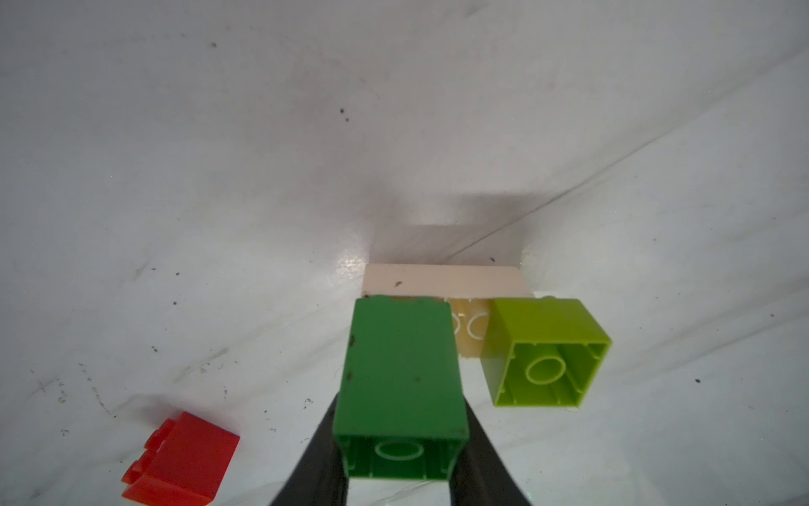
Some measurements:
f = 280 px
> If the lime green brick at pixel (x=546, y=345) and the red lego brick at pixel (x=175, y=475) traded places, would the lime green brick at pixel (x=546, y=345) end up to the right or left of the red lego brick at pixel (x=175, y=475)?
Left.
> Which side of the lime green brick at pixel (x=546, y=345), right or left in the image, would need padding to protect it from a sideways knock against the red lego brick at pixel (x=175, y=475)?
Left.
> A graduated filter darkens the photo progressively toward its top edge. Which of the lime green brick at pixel (x=546, y=345) or the red lego brick at pixel (x=175, y=475) gets darkened more?
The lime green brick.
> If a depth image from this camera shows near things brighter, would the lime green brick at pixel (x=546, y=345) appear darker than the red lego brick at pixel (x=175, y=475)?
No.
